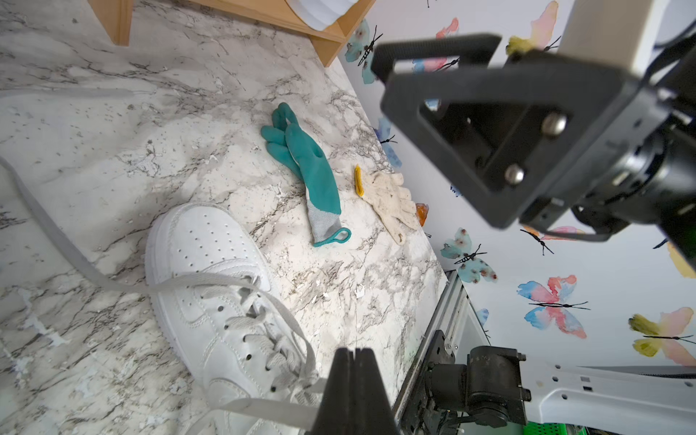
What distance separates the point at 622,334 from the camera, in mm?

509 mm

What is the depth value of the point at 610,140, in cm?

7.2 cm

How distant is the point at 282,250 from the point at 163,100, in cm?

20.4 cm

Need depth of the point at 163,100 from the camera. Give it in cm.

26.9 cm

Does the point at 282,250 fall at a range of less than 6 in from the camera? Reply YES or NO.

NO

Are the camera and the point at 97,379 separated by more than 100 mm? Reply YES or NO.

YES

